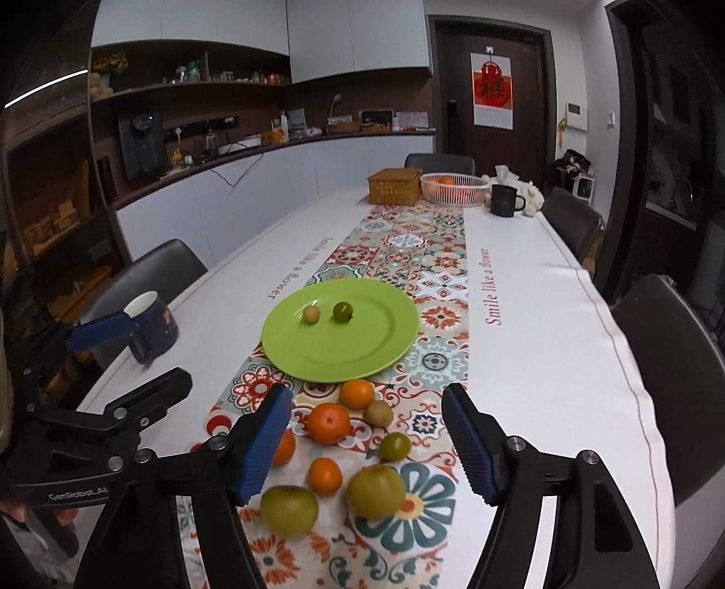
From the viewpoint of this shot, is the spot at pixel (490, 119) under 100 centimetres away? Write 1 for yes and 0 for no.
0
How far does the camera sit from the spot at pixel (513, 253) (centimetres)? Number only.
56.8
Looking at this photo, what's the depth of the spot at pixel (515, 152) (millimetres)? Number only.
1799
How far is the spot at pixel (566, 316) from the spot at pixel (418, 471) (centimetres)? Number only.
35.6
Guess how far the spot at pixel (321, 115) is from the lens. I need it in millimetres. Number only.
1879
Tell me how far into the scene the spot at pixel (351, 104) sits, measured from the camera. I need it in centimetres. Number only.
177.1
